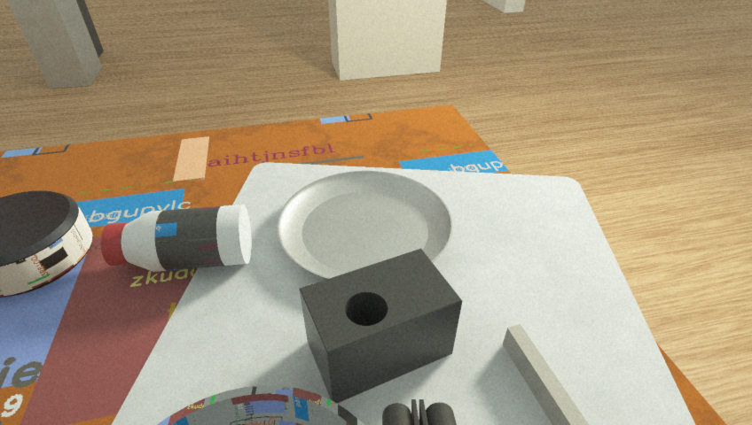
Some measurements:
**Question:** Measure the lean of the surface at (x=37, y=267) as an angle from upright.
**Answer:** 0 deg

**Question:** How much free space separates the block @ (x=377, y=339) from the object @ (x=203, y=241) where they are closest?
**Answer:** 74 mm

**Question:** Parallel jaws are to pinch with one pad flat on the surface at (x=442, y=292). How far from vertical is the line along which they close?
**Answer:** 0 deg

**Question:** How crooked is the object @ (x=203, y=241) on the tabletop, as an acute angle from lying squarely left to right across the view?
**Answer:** 7 deg

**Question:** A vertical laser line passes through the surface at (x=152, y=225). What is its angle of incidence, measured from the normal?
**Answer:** 19 deg

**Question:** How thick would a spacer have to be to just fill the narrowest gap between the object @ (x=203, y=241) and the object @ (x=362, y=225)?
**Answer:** 21 mm

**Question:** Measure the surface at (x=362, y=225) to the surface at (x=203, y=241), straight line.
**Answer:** 123 mm

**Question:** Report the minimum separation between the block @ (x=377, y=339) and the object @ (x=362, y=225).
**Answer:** 13 mm

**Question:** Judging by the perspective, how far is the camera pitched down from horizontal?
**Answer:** 39 deg

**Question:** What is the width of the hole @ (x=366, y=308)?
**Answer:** 23 mm

